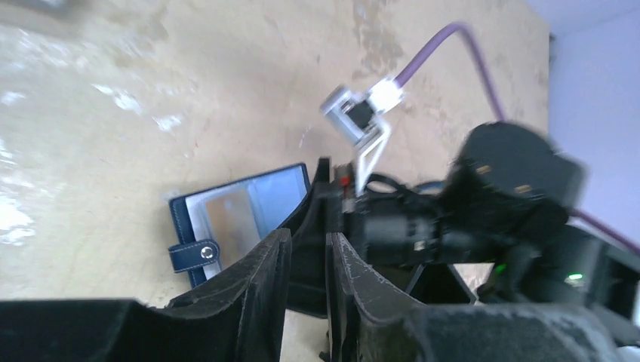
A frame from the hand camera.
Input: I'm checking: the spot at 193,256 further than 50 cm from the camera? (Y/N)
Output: N
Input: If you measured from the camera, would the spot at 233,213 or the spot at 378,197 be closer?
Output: the spot at 378,197
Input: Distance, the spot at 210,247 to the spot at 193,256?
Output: approximately 1.5 cm
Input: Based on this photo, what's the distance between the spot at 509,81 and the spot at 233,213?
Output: approximately 62.5 cm
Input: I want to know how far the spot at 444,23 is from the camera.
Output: approximately 54.4 cm
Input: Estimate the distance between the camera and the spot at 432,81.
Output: approximately 52.0 cm
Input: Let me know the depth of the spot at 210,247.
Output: approximately 27.2 cm
